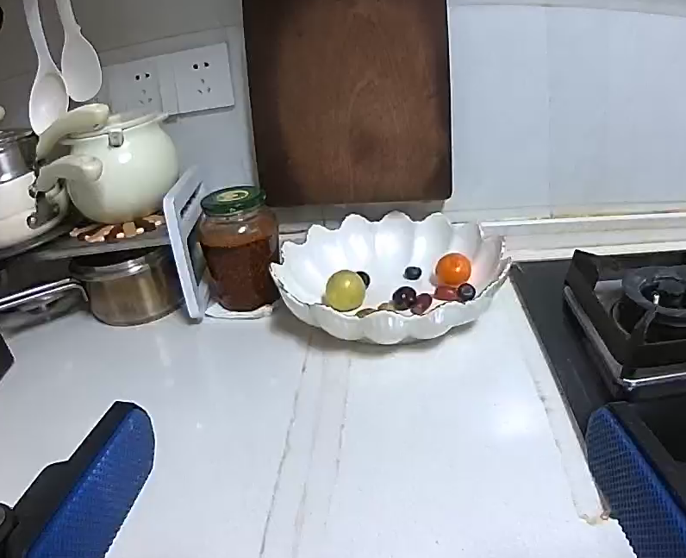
I'd like the distance from the camera to point (297, 543).
[1] 703 mm
[2] 352 mm
2
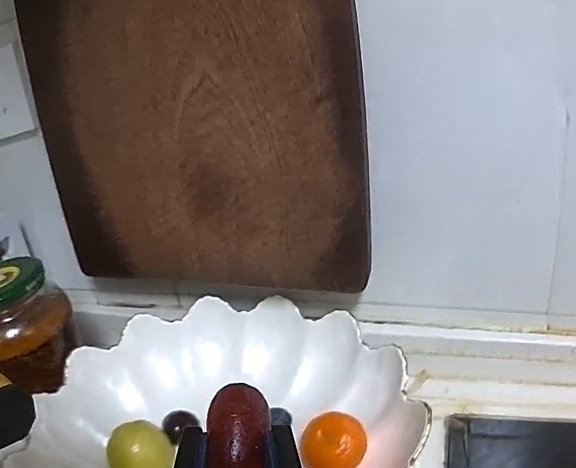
I'd like the distance from the camera to point (520, 365).
[1] 356 mm
[2] 242 mm
1
